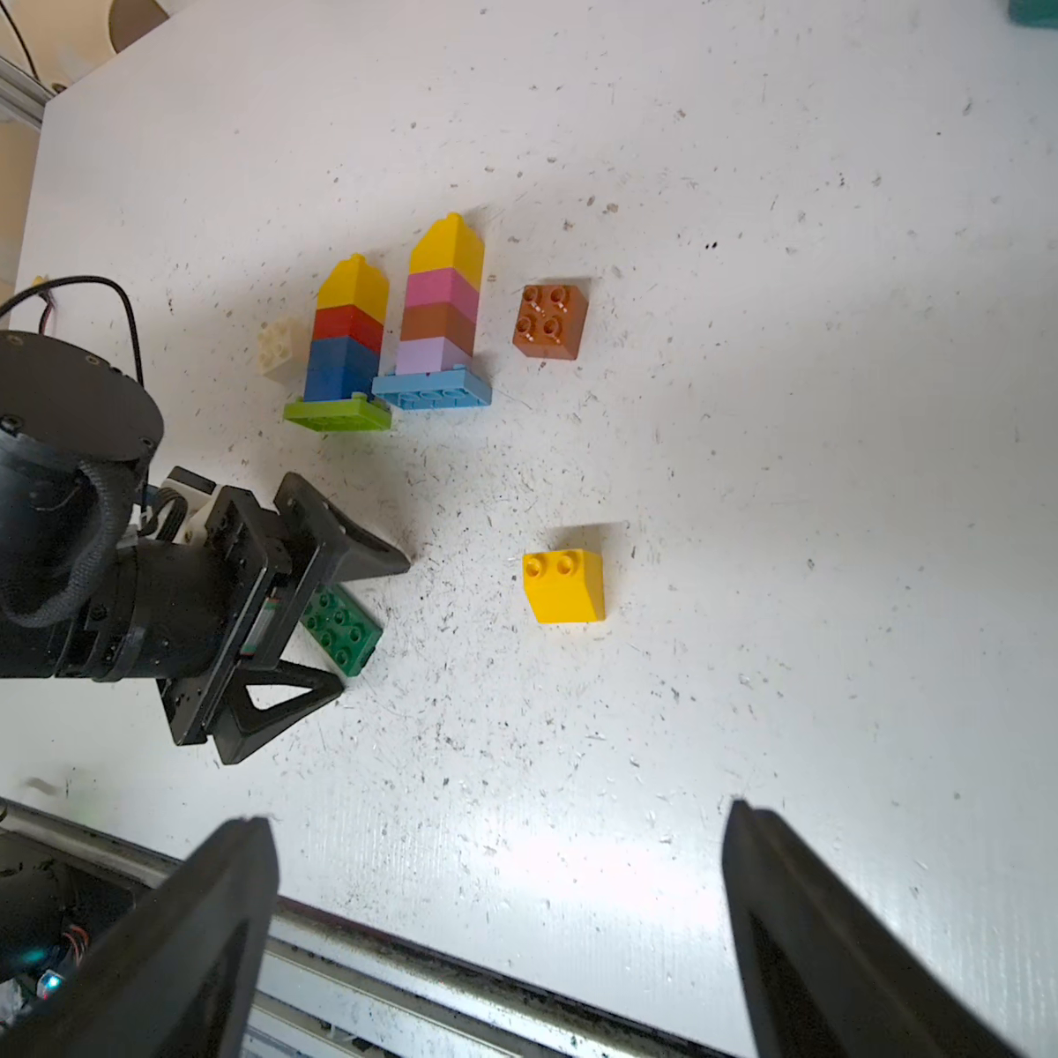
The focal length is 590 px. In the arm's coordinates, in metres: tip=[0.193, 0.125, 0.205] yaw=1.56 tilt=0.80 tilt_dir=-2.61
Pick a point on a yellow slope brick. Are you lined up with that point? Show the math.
Yellow slope brick: pixel (566, 587)
Going straight down, the gripper lands at: (696, 721)
Error right in the picture ≈ -0.051 m
Error up in the picture ≈ 0.056 m
Picture right, in the arm's axes = (cos(yaw), sin(yaw)) = (cos(1.56), sin(1.56)) = (0.011, 1.000)
Picture up, in the arm's axes = (-sin(yaw), cos(yaw)) = (-1.000, 0.011)
Move = error right × picture right + error up × picture up = -0.051 × (0.011, 1.000) + 0.056 × (-1.000, 0.011) = (-0.057, -0.050) m
Target = tip + move = (0.193, 0.125) + (-0.057, -0.050) = (0.136, 0.075) m
Length of the move = √((-0.057)² + (-0.050)²) = 0.076 m
Lined up (within 0.02 m)? 0.076 ≥ 0.02, so no
